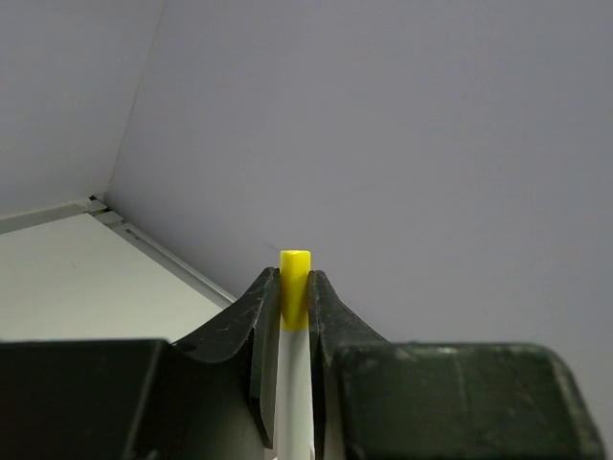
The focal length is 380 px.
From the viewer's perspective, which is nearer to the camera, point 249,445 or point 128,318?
point 249,445

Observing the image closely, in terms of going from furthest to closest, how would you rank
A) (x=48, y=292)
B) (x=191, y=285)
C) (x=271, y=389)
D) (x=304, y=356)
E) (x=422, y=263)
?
(x=191, y=285) → (x=422, y=263) → (x=48, y=292) → (x=304, y=356) → (x=271, y=389)

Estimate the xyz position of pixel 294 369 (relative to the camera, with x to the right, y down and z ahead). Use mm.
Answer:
(-5, 49, 138)

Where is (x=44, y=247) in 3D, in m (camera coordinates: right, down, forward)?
(-0.281, 0.013, 0.394)

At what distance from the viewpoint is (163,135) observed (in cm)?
49.8

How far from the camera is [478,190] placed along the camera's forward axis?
392mm

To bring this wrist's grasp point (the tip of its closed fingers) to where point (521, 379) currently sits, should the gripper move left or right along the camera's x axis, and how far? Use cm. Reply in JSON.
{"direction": "right", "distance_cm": 2.4}

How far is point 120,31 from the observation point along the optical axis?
16.43 inches

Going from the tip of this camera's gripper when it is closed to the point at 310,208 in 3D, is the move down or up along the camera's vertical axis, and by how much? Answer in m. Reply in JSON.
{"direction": "up", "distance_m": 0.049}

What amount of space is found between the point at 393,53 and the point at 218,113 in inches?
8.56

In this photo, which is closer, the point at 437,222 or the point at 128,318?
the point at 128,318

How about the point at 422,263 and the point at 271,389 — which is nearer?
the point at 271,389

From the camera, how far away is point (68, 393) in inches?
1.23

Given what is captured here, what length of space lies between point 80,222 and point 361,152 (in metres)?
0.350

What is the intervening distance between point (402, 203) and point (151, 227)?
13.89 inches

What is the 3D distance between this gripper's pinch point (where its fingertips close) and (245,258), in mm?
361

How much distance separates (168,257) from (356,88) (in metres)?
0.325

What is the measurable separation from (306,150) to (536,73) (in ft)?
0.793

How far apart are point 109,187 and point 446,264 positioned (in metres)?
0.478

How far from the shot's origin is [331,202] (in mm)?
446

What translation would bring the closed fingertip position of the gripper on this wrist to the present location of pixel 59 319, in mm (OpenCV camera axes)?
(-217, 59, 181)

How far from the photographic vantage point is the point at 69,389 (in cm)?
3.2

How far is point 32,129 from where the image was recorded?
397 mm

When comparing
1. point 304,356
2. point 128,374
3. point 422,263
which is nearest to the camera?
point 128,374

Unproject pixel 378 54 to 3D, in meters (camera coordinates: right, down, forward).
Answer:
(0.073, -0.189, 0.390)

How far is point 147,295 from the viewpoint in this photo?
0.408 metres

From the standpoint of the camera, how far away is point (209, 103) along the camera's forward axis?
464mm
